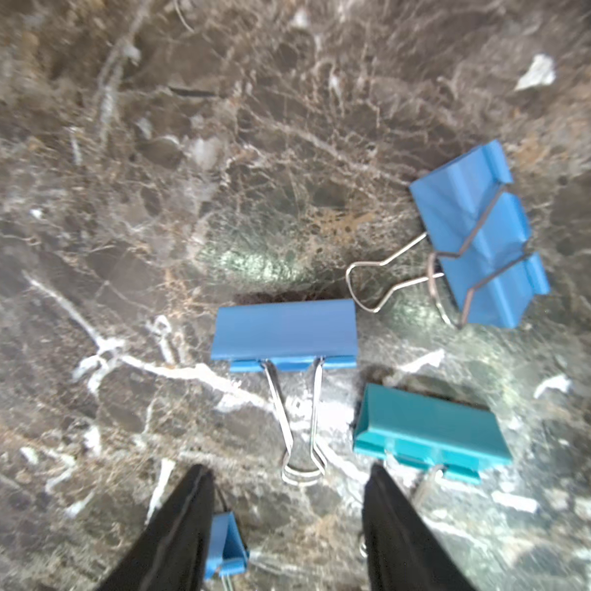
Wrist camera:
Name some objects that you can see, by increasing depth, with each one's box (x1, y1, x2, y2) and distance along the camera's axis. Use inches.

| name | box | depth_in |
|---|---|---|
| blue binder clip | [345, 141, 550, 328] | 3.9 |
| blue binder clip | [211, 299, 358, 487] | 4.5 |
| blue binder clip | [353, 384, 512, 484] | 4.6 |
| blue binder clip | [204, 512, 249, 590] | 6.2 |

